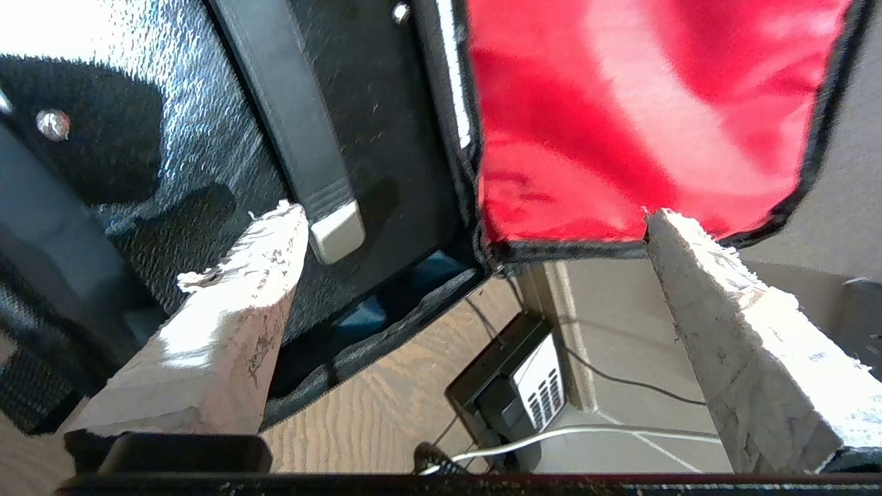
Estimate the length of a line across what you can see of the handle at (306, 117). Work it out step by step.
True span ≈ 2.6 cm
Endpoints: (270, 132), (327, 109)
Span in pixels = √((327 − 270)² + (132 − 109)²) = 61 px
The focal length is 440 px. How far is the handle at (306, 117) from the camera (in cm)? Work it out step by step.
Depth = focal length × true span / span in pixels = 440 × 2.6 / 61 = 18.8 cm
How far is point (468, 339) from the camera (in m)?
0.589
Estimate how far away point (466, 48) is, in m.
0.235
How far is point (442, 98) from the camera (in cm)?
24.3
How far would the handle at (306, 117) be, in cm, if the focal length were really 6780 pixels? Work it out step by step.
Depth = focal length × true span / span in pixels = 6780 × 2.6 / 61 = 289.0 cm
